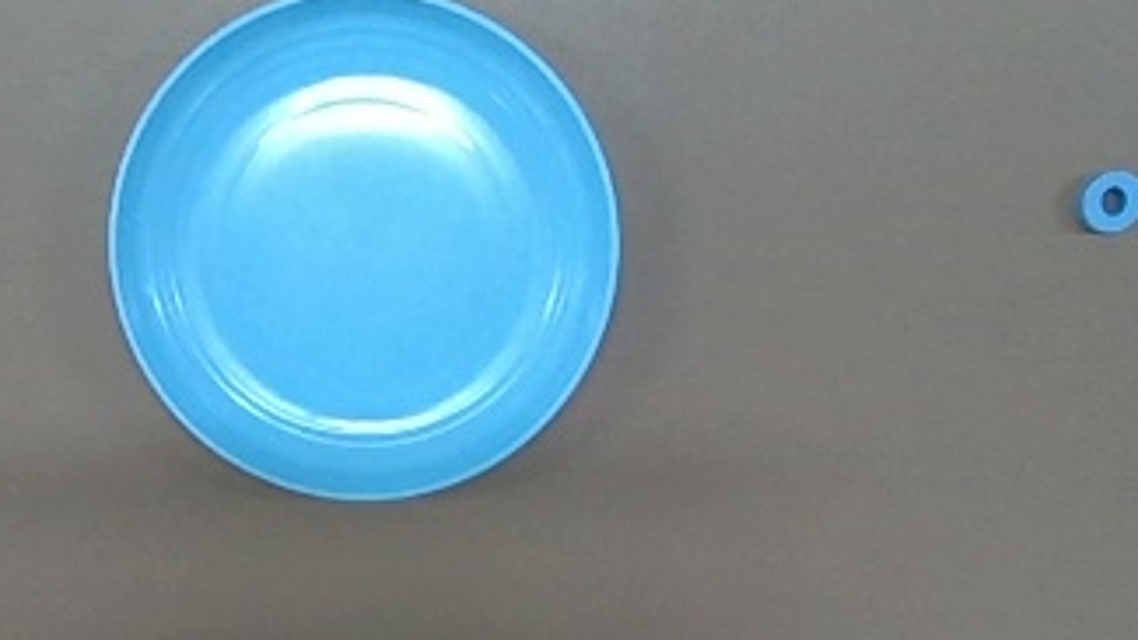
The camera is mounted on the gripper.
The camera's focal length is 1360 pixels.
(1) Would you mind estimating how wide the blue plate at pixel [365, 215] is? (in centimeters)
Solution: roughly 19.8 cm
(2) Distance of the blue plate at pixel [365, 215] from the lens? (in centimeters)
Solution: roughly 54.3 cm
